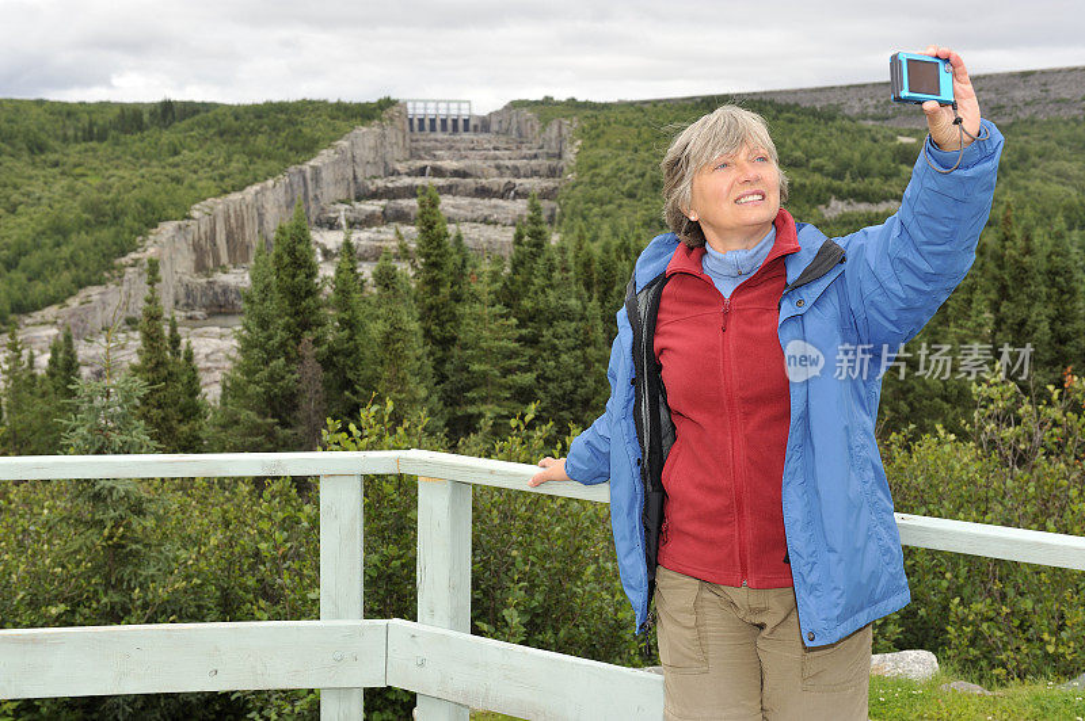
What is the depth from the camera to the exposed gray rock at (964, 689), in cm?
496.9
